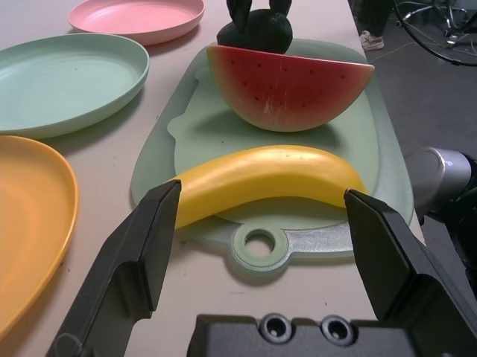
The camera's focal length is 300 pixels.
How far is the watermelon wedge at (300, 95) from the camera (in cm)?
25.0
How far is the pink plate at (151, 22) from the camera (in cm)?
42.1
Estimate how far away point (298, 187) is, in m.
0.197
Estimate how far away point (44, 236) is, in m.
0.192
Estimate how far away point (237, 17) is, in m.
0.303
